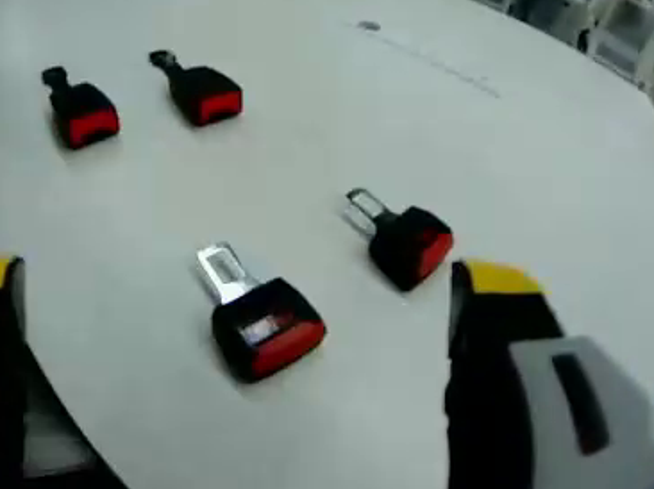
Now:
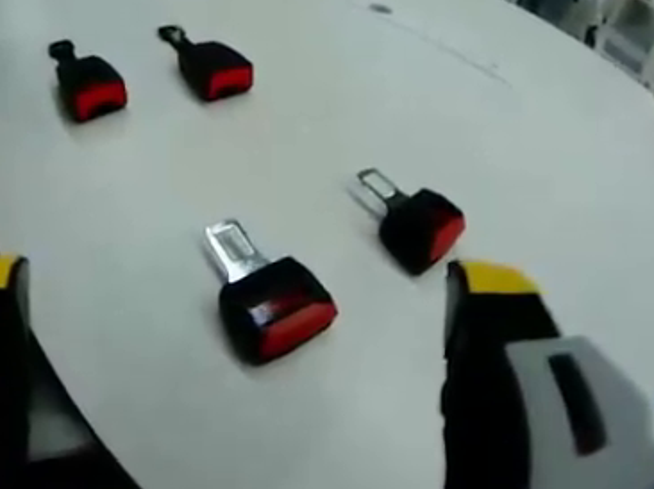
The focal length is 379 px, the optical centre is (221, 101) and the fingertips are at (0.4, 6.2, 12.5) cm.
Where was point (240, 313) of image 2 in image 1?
[232, 333]
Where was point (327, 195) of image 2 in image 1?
[317, 216]
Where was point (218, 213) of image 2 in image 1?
[210, 237]
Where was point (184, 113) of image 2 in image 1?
[176, 138]
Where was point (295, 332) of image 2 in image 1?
[286, 351]
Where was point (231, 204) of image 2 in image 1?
[222, 228]
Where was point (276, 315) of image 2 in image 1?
[267, 335]
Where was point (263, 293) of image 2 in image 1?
[254, 314]
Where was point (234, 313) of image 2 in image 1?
[227, 333]
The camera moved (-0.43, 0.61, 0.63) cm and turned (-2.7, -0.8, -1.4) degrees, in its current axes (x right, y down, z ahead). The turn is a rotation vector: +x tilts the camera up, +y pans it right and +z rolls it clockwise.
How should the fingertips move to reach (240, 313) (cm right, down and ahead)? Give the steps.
Same point in image 1: (232, 333)
Lens distortion: too large to triangulate
Depth ≈ 16.2 cm
Right of the camera ≈ 0.9 cm
Down from the camera ≈ 10.2 cm
From the fingertips = (right, down, depth) - fingertips = (0.9, 10.2, 16.2) - (0.4, 6.2, 12.5) = (0.5, 4.0, 3.7) cm
Between the fingers? no
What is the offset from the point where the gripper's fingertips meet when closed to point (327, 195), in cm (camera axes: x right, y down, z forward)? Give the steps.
Same point in image 1: (317, 216)
Lens distortion: small
Corrected for the turn = (317, 216) rotated by (2.7, 0.8, 1.4) degrees = (319, 199)
Disparity in x = 319 - 327 = -8 px, too small to triangulate
Depth ≈ 25.7 cm
Right of the camera ≈ 7.6 cm
Down from the camera ≈ 6.7 cm
From the fingertips = (right, down, depth) - fingertips = (7.6, 6.7, 25.7) - (0.4, 6.2, 12.5) = (7.2, 0.5, 13.2) cm
Between the fingers? no
